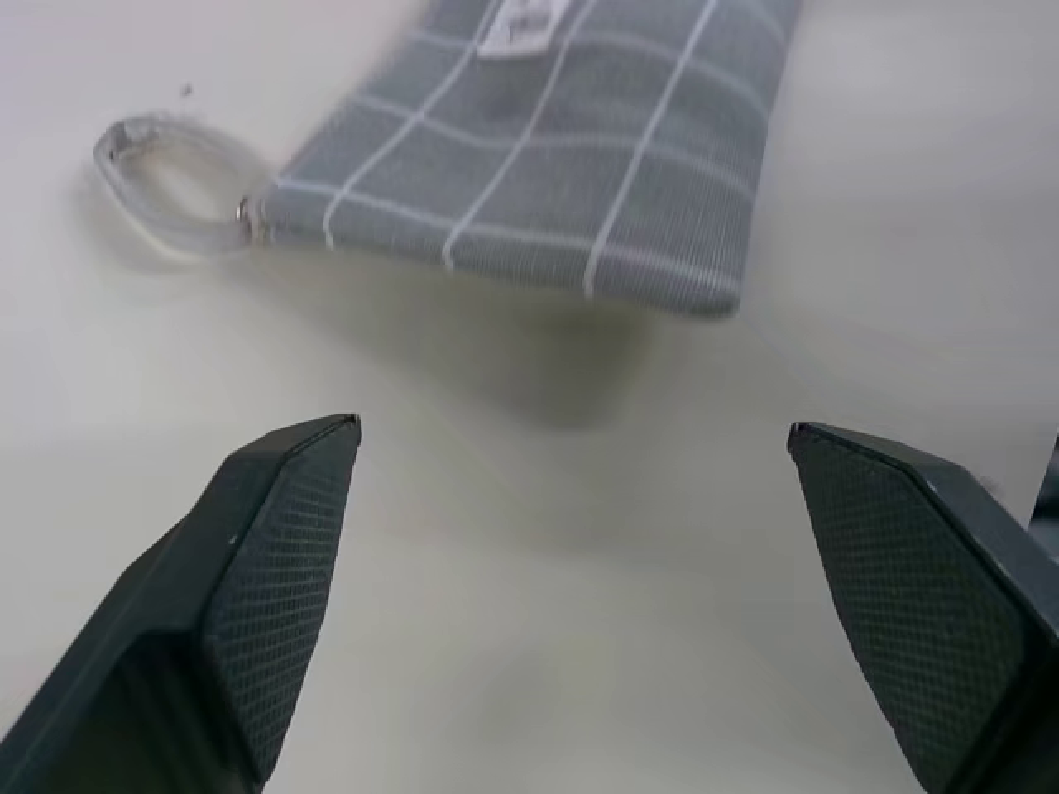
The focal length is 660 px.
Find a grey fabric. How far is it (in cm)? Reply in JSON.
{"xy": [589, 166], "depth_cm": 16.6}
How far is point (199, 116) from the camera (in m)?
0.230
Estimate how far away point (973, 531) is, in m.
0.064
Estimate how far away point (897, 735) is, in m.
0.073
